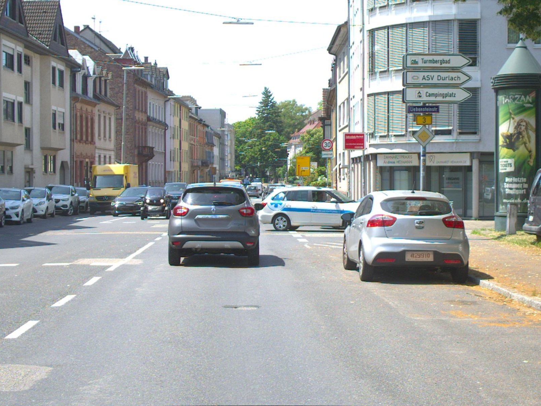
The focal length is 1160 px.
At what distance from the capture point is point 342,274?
801 inches

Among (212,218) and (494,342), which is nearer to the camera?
(494,342)

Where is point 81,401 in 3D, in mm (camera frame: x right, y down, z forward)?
(-1347, 1406, 8261)

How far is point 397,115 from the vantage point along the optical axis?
49.2 m

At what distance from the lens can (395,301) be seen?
51.0 ft

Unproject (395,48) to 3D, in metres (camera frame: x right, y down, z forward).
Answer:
(5.32, -6.51, 49.27)

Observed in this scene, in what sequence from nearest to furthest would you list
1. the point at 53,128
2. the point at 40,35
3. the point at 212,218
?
the point at 212,218, the point at 40,35, the point at 53,128

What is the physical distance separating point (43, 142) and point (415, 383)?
2483 inches

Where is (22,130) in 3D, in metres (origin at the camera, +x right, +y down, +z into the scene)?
(-13.45, -3.90, 62.67)

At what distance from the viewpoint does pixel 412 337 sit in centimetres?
1191

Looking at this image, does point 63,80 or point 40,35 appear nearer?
point 40,35

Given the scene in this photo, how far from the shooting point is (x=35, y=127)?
65439mm

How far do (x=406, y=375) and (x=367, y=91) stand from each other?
1958 inches

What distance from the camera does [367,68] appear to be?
57789 mm

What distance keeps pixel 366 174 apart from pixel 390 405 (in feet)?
174

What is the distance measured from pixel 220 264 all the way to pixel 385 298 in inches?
270

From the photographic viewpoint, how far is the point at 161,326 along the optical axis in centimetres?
1249

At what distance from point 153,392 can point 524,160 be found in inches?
991

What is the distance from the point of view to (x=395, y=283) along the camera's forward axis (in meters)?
18.6

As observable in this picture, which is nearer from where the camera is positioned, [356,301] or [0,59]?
[356,301]

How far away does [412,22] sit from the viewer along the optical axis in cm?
4834

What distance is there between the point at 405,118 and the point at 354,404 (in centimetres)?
4128

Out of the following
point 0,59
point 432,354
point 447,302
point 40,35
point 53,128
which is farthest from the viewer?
point 53,128
